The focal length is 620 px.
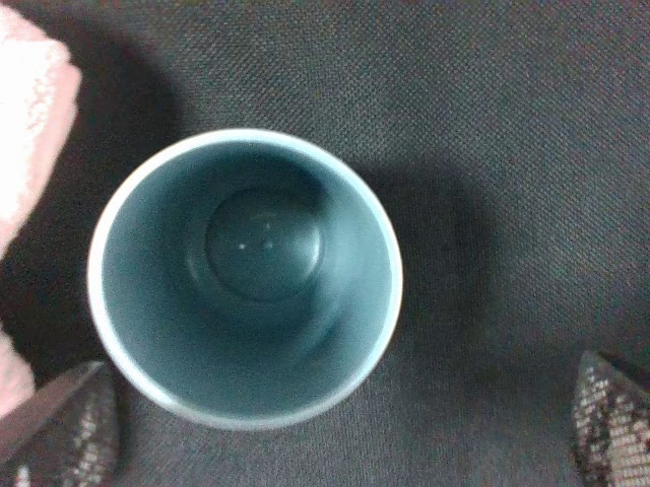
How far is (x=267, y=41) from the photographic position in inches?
9.46

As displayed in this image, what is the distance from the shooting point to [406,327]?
25.8 centimetres

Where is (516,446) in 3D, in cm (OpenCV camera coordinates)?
(8.1, 8.7, 26.7)

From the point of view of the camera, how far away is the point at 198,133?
24.2 cm

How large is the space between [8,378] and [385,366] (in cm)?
13.9

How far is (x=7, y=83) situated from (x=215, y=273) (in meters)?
0.10

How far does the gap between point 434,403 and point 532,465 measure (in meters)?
0.05

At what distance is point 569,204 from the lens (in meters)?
0.26

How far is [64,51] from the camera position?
19.5 cm

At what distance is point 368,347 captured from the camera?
15.9cm

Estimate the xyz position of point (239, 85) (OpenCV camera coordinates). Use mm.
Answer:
(-34, -62, 241)

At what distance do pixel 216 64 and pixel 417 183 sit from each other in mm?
92

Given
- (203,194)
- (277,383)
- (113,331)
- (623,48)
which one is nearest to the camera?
(113,331)

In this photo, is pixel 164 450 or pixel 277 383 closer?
pixel 277 383

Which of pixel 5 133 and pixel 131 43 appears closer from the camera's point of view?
pixel 5 133

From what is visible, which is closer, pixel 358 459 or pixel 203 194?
pixel 203 194

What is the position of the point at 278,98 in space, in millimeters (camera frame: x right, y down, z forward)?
(-19, -57, 243)

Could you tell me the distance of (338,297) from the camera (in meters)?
0.22

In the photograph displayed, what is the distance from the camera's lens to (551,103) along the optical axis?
253 mm

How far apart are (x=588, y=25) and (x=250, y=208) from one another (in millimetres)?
154

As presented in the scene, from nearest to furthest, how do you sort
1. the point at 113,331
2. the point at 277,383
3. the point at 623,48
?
1. the point at 113,331
2. the point at 277,383
3. the point at 623,48

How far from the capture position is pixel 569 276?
261mm

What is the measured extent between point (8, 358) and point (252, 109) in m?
0.12
